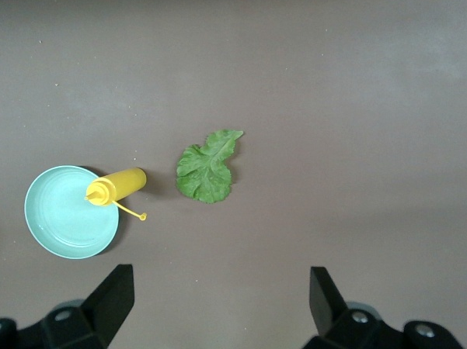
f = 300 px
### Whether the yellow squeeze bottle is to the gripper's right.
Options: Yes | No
No

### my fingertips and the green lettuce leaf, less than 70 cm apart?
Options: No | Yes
Yes

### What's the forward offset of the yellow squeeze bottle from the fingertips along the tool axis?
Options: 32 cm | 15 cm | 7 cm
32 cm

